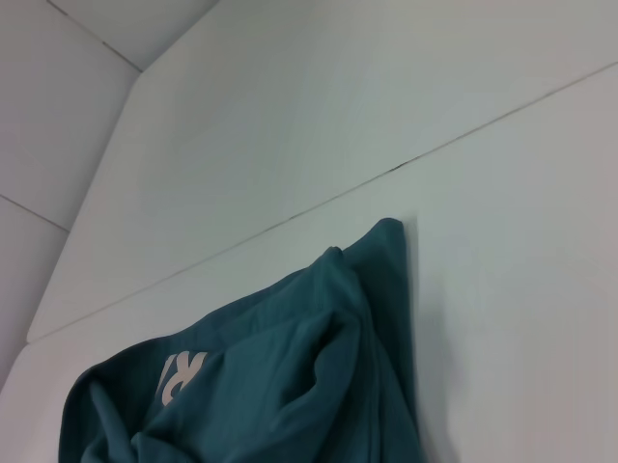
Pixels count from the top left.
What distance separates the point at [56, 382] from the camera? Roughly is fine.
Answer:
70 cm
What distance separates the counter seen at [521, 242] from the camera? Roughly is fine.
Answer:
32 cm
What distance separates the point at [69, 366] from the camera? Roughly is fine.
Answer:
69 cm
